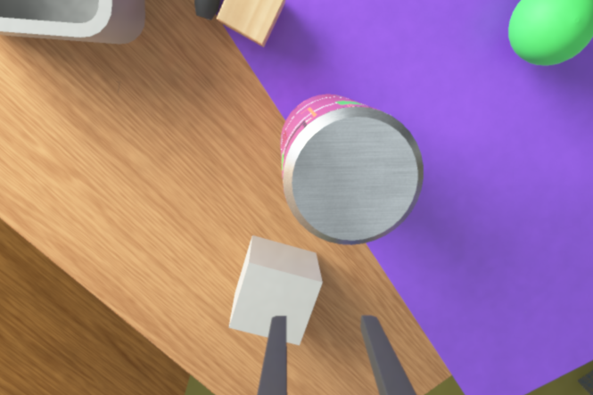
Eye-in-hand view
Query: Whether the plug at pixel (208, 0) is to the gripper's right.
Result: nope
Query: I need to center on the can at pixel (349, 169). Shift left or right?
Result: right
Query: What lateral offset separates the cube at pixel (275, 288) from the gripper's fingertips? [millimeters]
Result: left: 16 millimeters
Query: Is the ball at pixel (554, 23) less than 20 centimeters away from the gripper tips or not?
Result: nope
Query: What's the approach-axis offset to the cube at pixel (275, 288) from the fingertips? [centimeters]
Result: roughly 16.9 centimeters
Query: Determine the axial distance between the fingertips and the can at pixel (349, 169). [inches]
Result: roughly 3.9 inches
